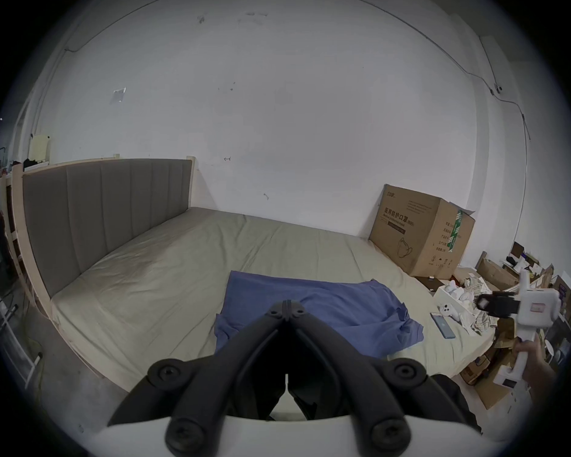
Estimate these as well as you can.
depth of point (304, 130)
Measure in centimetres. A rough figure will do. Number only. 110
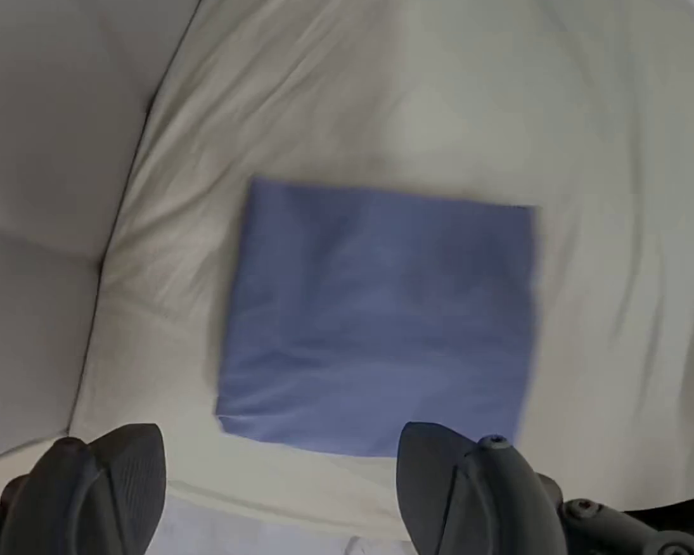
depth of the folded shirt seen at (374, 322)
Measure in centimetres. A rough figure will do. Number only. 29
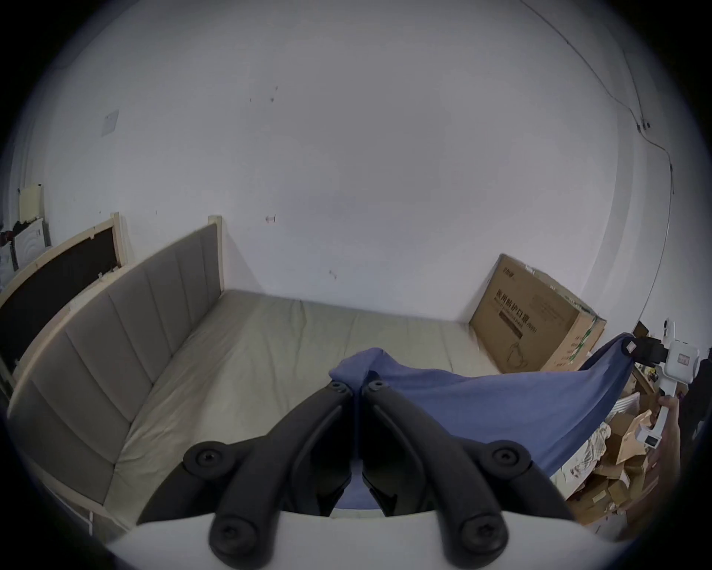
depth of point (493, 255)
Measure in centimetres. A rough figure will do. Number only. 103
